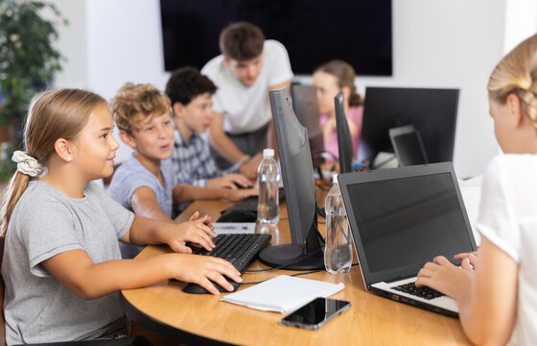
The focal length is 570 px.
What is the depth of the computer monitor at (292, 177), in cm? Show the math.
Opposite edges: (285, 88), (276, 267)
Physical size parallel to the image plane ≈ 38.3 cm
Size in pixels = √((285 - 276)² + (267 - 88)²) = 179 px
Depth = focal length × physical size / size in pixels = 570 × 38.3 / 179 = 122.0 cm
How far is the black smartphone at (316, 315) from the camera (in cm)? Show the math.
Opposite edges: (281, 322), (351, 303)
Physical size parallel to the image plane ≈ 12.8 cm
Size in pixels = √((351 - 281)² + (322 - 303)²) = 73 px
Depth = focal length × physical size / size in pixels = 570 × 12.8 / 73 = 99.9 cm
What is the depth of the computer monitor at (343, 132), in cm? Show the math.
Opposite edges: (340, 91), (347, 172)
Physical size parallel to the image plane ≈ 24.6 cm
Size in pixels = √((347 - 340)² + (172 - 91)²) = 81 px
Depth = focal length × physical size / size in pixels = 570 × 24.6 / 81 = 173.1 cm
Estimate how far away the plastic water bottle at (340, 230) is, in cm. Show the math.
Opposite edges: (337, 174), (337, 273)
Physical size parallel to the image plane ≈ 22.3 cm
Size in pixels = 273 - 174 = 99 px
Depth = focal length × physical size / size in pixels = 570 × 22.3 / 99 = 128.4 cm
